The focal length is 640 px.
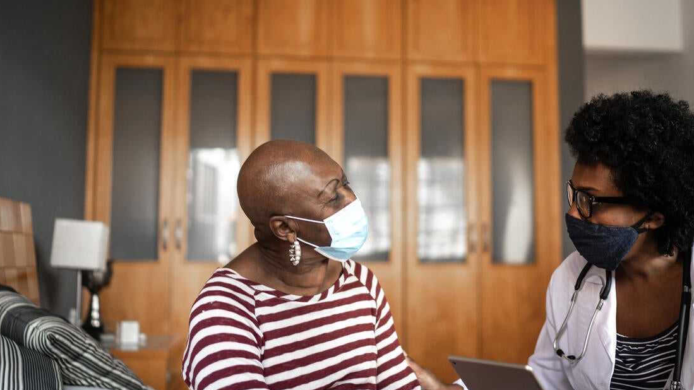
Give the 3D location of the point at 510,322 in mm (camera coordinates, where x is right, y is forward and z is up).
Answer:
(1008, 3947, -784)

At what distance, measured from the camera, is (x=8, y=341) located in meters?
1.44

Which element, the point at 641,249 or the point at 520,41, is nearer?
the point at 641,249

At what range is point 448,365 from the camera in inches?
153

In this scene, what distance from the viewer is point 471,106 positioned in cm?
403

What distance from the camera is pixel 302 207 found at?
131 cm

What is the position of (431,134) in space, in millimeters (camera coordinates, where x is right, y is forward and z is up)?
(530, 4000, 378)

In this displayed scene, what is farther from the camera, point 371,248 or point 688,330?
point 371,248

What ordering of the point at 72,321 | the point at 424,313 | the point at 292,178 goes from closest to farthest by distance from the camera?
the point at 292,178 → the point at 72,321 → the point at 424,313

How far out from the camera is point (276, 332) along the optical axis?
1273mm

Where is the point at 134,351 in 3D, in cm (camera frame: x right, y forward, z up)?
(-90, 275, -67)

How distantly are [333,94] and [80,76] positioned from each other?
1451 mm

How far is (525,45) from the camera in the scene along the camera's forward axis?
409 cm

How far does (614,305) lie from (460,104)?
8.59ft

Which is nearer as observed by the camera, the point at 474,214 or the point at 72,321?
the point at 72,321

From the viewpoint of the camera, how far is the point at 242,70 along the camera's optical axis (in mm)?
3905

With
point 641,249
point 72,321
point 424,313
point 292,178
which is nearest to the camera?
point 292,178

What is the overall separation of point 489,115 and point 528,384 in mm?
3105

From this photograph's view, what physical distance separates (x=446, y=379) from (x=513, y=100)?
1.81 metres

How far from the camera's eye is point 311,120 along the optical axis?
3.96 meters

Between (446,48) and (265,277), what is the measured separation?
9.91ft

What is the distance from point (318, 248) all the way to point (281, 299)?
13 cm

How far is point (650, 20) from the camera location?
4.40m
